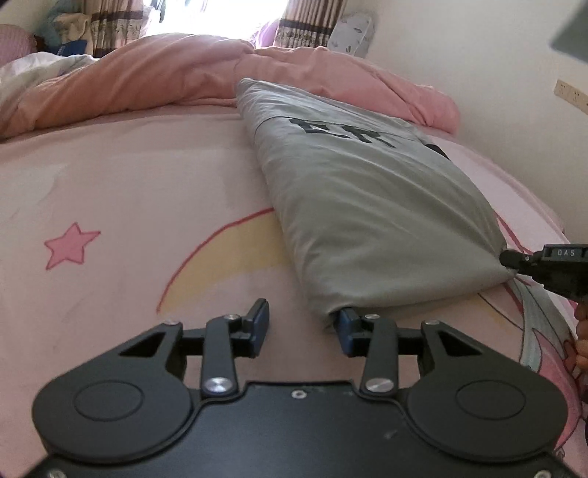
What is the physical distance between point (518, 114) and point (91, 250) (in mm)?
1588

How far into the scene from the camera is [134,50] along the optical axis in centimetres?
37.6

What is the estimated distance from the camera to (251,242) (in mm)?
193

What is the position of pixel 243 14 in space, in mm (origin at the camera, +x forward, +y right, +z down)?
(2054, -634, -2331)

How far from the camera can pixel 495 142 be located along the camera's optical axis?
1.10 meters

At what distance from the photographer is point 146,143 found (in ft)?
0.99

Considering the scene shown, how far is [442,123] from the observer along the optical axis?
2.644 ft

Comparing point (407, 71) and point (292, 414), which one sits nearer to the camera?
point (292, 414)

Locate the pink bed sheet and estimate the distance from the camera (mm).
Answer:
(129,206), 195 mm

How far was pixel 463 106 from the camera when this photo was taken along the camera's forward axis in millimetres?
1240

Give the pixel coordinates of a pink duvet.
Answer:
[165, 74]

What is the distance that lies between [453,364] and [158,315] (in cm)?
13.8

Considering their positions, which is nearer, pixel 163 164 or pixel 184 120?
pixel 163 164

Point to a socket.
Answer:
(570, 96)

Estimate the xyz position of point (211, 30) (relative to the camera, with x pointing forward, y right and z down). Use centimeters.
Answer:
(211.9, -99.1, -219.2)

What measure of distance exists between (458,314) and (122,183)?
322 millimetres

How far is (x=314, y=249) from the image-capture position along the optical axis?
0.15 metres

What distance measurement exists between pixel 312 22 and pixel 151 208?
8.036 feet

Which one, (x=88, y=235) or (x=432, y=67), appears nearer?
(x=88, y=235)

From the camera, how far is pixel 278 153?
0.21 meters

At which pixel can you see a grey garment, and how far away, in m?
(368, 199), 0.183 m
